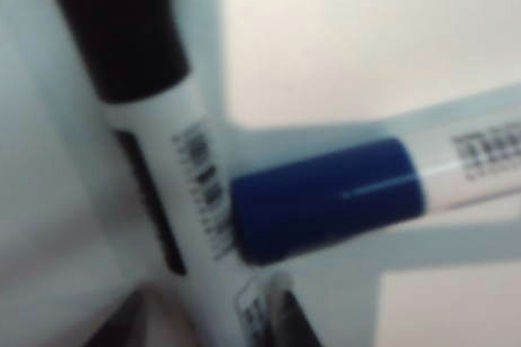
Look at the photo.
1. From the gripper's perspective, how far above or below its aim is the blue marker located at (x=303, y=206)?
23 millimetres up
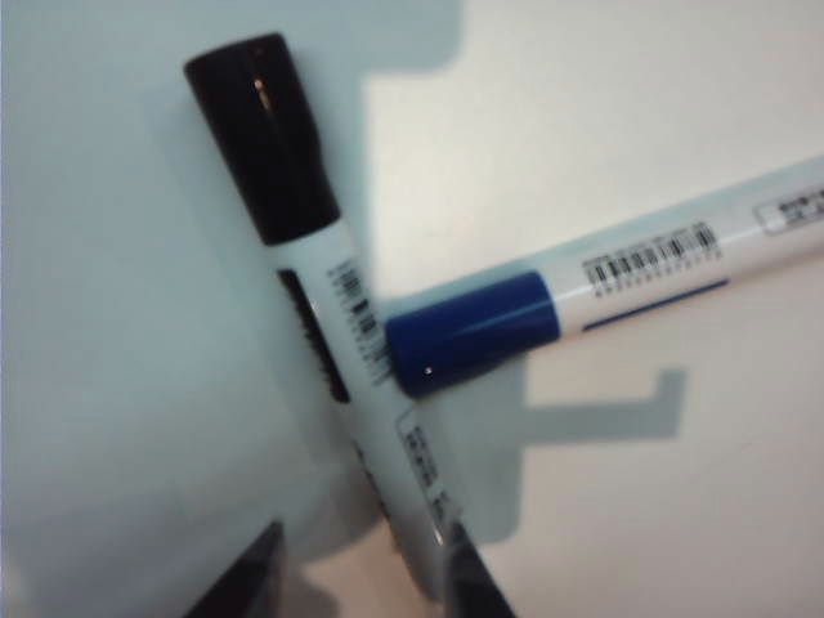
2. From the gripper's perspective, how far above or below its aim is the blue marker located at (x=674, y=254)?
36 millimetres up
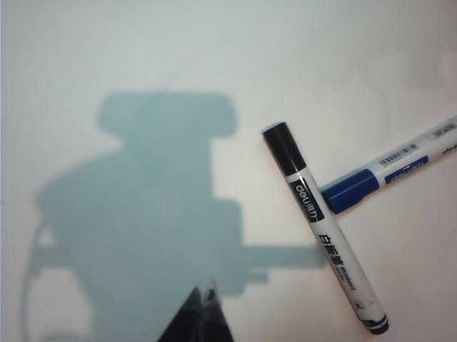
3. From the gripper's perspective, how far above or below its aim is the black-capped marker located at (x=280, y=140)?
2 millimetres up
